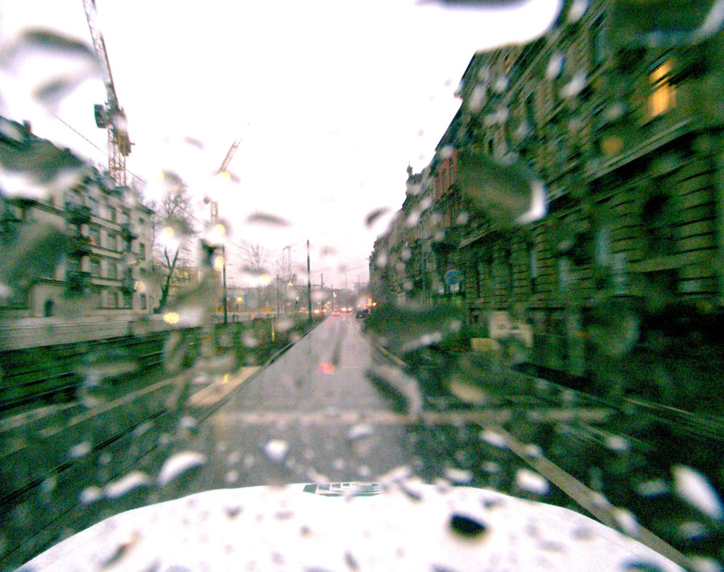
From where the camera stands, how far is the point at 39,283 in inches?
1470

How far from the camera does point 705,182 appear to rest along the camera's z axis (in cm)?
1374

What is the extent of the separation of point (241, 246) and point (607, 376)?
14.3 meters

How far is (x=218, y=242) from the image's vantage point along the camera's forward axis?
10.2 metres

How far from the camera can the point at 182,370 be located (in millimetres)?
7217

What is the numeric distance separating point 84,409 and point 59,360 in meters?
15.1

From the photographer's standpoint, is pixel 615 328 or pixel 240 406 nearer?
pixel 240 406

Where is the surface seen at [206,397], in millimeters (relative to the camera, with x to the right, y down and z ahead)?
(-2762, 1946, 7959)

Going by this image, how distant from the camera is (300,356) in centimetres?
5387

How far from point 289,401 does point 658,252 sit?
571 inches

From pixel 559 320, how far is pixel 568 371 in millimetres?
12885

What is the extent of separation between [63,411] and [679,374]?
11234 millimetres

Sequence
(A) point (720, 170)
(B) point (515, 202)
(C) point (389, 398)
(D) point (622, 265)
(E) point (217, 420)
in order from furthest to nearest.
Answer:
(B) point (515, 202), (D) point (622, 265), (A) point (720, 170), (C) point (389, 398), (E) point (217, 420)

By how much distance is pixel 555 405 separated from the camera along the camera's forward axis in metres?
7.40

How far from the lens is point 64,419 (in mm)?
4082

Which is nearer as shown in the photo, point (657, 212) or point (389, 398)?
point (389, 398)

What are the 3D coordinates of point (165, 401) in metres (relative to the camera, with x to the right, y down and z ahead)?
(-2.83, 1.63, 6.40)

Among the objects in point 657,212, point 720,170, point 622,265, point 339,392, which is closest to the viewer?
point 339,392

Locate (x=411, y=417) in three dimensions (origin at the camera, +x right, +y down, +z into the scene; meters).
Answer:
(0.68, 1.87, 6.62)

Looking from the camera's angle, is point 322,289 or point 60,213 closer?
point 60,213

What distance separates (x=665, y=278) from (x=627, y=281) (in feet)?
4.14

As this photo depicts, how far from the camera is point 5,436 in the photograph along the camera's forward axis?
330cm

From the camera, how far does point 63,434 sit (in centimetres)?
403
